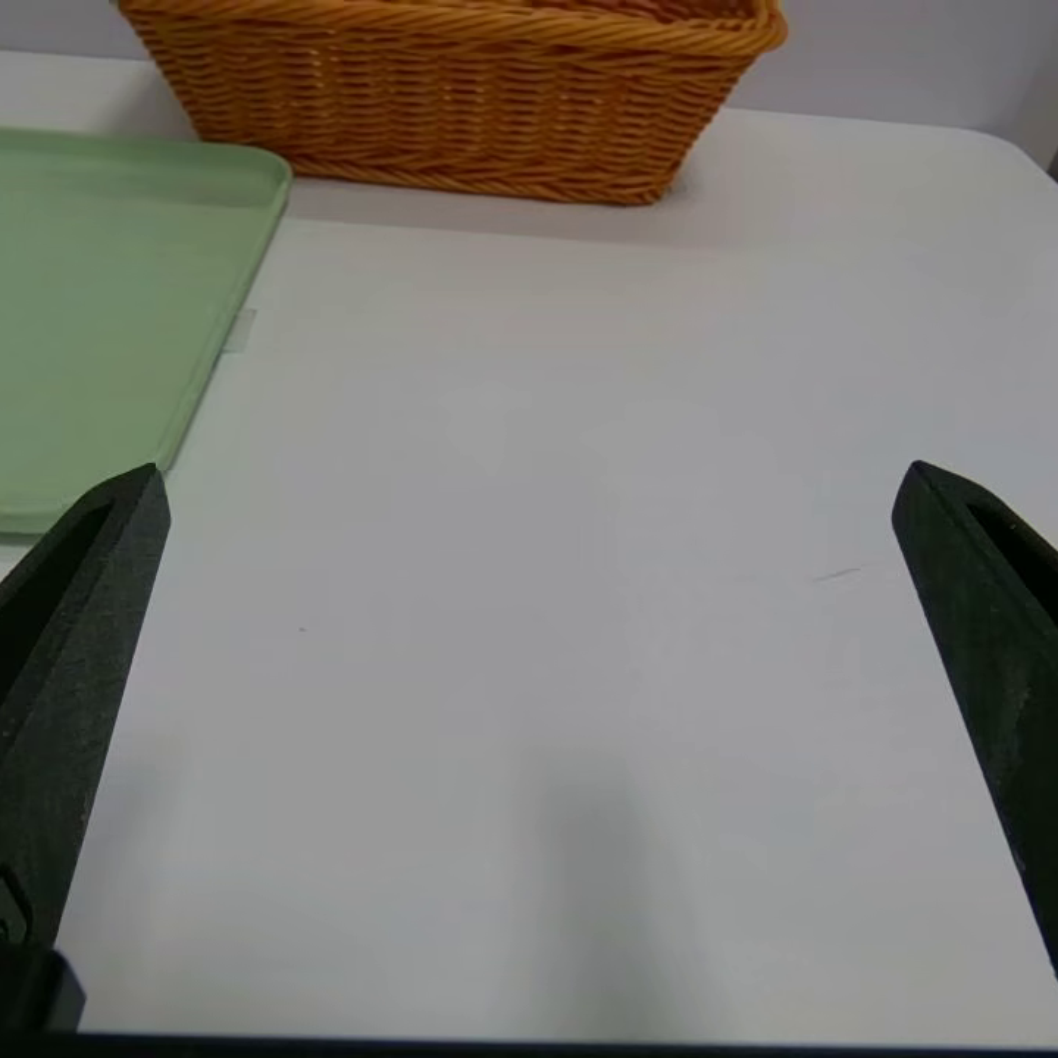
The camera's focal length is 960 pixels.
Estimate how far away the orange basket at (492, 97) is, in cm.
42.9
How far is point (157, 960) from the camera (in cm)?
18.1
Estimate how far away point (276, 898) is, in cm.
19.2
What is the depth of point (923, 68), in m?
0.554
